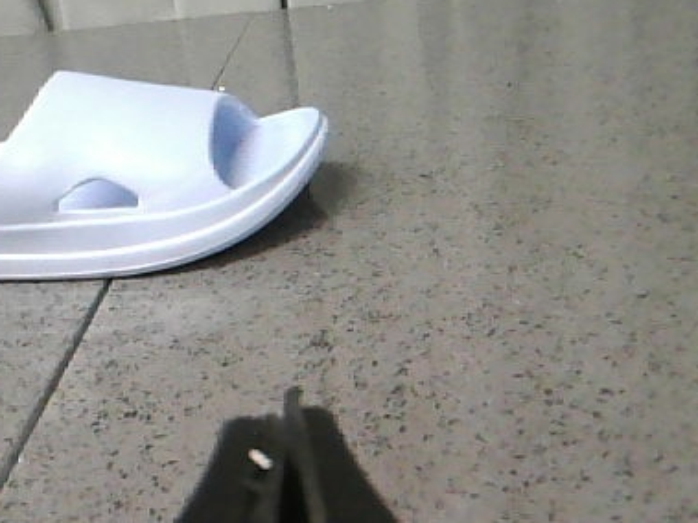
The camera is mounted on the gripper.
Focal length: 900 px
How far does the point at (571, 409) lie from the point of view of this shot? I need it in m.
Its depth is about 0.26 m.
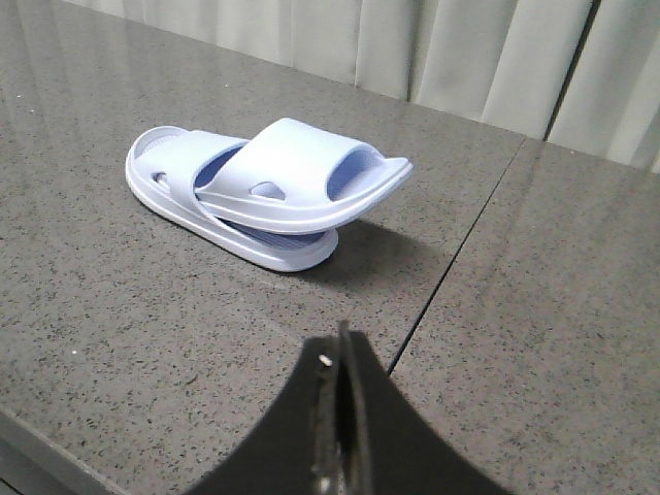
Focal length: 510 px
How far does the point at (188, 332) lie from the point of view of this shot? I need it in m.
Its depth is about 0.35 m.
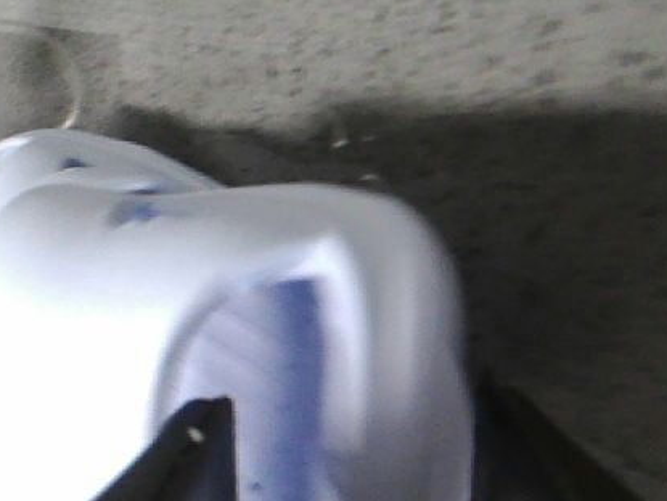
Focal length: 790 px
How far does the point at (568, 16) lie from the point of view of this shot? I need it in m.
Its depth is about 0.16 m.
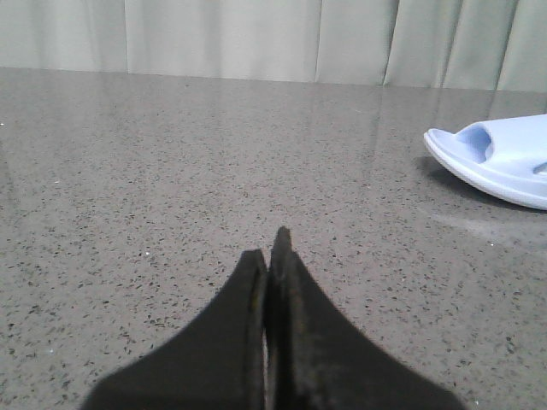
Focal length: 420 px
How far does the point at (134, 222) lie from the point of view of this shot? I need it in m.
Its depth is about 0.29 m.
